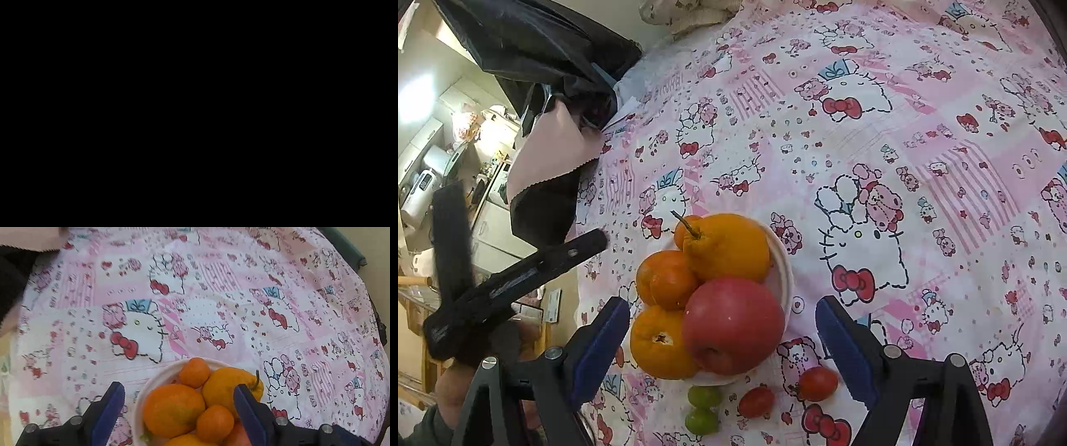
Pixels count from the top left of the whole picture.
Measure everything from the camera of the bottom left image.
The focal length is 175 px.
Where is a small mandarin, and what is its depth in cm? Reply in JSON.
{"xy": [194, 371], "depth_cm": 23.0}
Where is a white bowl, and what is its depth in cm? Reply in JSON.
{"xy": [138, 414], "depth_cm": 21.6}
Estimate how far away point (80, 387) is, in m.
0.234
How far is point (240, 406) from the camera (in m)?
0.097
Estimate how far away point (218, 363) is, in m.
0.273
